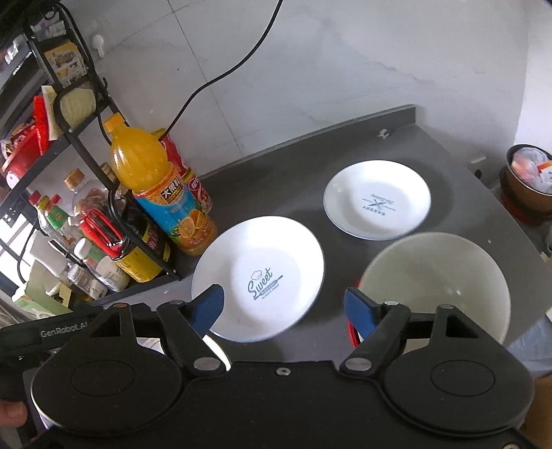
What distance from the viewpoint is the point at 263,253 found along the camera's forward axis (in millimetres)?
418

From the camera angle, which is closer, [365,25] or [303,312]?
[303,312]

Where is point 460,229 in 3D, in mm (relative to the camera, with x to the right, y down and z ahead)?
(281, 2, 339)

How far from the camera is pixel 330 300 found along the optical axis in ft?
1.12

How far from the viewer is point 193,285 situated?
0.38m

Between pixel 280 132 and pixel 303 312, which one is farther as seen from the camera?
pixel 280 132

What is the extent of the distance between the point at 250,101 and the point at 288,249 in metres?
0.29

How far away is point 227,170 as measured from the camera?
54.2cm

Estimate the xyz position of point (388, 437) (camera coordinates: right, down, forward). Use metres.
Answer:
(0.020, 0.039, 0.033)

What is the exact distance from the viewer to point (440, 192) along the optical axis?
396mm

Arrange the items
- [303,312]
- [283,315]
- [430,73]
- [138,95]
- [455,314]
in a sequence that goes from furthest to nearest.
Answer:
[430,73] → [138,95] → [283,315] → [303,312] → [455,314]

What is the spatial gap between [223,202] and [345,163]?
27.3 centimetres

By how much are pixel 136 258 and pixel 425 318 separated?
0.43 m

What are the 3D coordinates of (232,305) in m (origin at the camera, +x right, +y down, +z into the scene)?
(-0.078, 0.118, 0.373)

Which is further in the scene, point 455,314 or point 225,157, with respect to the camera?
point 225,157

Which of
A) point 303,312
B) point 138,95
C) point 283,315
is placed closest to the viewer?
point 303,312

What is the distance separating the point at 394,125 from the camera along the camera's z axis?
0.53 meters

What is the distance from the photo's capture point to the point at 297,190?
499 millimetres

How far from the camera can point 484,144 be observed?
0.65 meters

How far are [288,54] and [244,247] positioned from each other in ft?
1.19

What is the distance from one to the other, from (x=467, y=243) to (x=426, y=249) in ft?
0.15

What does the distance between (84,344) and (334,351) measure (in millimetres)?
299

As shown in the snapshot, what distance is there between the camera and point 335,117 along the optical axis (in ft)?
1.69
